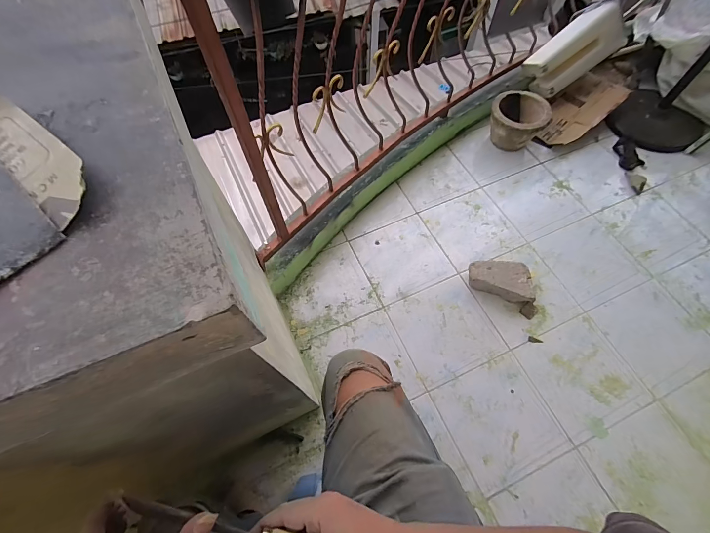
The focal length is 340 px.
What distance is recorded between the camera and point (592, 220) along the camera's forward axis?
128.5 centimetres

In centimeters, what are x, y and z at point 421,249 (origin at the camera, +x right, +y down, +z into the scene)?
(24.4, -6.0, 124.6)

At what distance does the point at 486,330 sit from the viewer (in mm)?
1099

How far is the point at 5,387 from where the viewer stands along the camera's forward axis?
0.532ft

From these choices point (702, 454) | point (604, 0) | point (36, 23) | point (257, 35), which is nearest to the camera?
point (36, 23)

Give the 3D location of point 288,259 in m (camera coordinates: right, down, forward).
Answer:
(-0.216, -0.022, 1.110)

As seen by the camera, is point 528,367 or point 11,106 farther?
point 528,367

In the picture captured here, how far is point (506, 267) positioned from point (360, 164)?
0.616 metres

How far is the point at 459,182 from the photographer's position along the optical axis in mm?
1417

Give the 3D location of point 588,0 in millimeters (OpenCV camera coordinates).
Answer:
(1069, -1214, 1564)

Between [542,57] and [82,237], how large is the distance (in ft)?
5.993

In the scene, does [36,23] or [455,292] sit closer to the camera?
[36,23]

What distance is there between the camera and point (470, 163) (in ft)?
5.190

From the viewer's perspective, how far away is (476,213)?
4.344 ft

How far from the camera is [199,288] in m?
0.187

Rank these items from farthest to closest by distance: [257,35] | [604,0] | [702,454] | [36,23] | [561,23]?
[561,23] → [604,0] → [702,454] → [257,35] → [36,23]

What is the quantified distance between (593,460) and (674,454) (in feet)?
0.780

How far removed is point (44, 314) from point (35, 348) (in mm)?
18

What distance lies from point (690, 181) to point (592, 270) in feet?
2.244

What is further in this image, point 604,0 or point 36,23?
point 604,0

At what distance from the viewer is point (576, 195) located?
53.53 inches

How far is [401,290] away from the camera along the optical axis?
46.15 inches

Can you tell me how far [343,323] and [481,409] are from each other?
48.7cm
